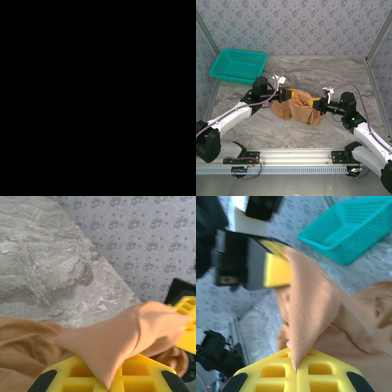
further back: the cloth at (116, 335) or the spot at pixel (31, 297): spot at pixel (31, 297)
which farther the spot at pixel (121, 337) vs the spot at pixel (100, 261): spot at pixel (100, 261)
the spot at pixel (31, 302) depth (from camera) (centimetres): 35
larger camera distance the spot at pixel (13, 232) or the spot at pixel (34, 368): spot at pixel (13, 232)
